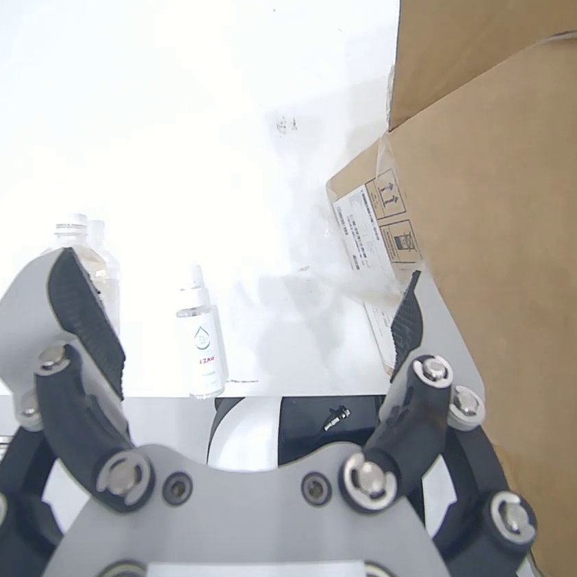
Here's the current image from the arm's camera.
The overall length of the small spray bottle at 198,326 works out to 12.8 cm.
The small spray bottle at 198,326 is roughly 4.1 cm across.
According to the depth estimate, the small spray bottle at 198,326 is 33.3 cm from the camera.
